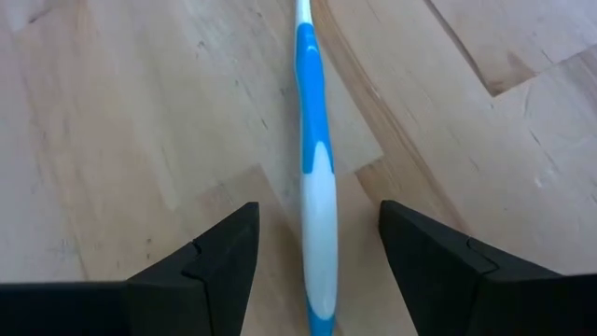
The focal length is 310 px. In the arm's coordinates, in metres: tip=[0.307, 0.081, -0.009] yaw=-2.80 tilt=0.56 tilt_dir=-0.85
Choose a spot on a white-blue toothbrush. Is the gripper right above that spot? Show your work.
White-blue toothbrush: at (318, 183)
Going straight down, the gripper lands at: (326, 216)
Gap right in the image: about 0.000 m
Gap up in the image: about 0.011 m
Image right, in the arm's axes = (cos(yaw), sin(yaw)) = (cos(-2.80), sin(-2.80)) = (-0.942, -0.335)
Image up, in the arm's axes = (-sin(yaw), cos(yaw)) = (0.335, -0.942)
Move = gap right * image right + gap up * image up = 0.000 * (-0.942, -0.335) + 0.011 * (0.335, -0.942) = (0.004, -0.010) m
Target = tip + move = (0.307, 0.081) + (0.004, -0.010) = (0.311, 0.071) m
Length of the move = sqrt(0.004^2 + (-0.010)^2) = 0.011 m
Lined up (within 0.02 m)? 0.011 < 0.02, so yes
